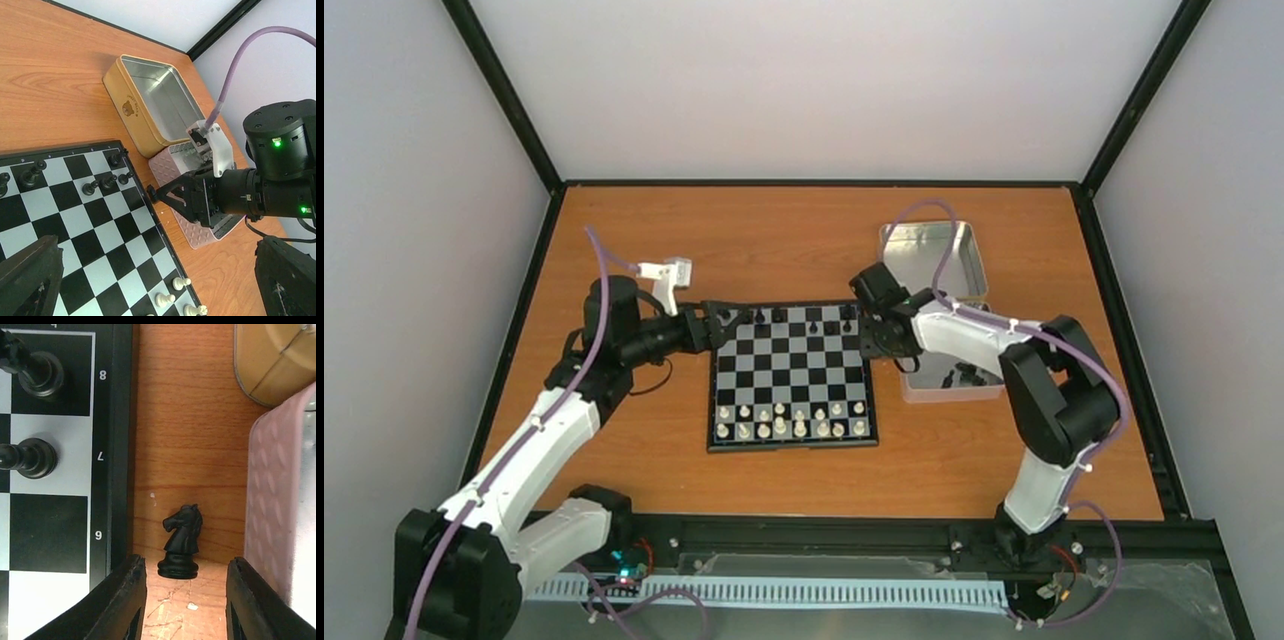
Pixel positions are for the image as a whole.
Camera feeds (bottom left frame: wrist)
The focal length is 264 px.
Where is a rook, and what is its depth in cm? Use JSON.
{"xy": [32, 368], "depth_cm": 8.6}
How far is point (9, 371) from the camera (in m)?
0.082
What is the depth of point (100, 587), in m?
0.065
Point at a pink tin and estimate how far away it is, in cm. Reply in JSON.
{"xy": [267, 519], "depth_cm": 8.9}
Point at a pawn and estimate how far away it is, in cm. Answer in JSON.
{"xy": [21, 458], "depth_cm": 8.9}
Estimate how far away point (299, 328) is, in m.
0.063
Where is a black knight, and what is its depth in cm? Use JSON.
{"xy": [181, 542], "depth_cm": 11.3}
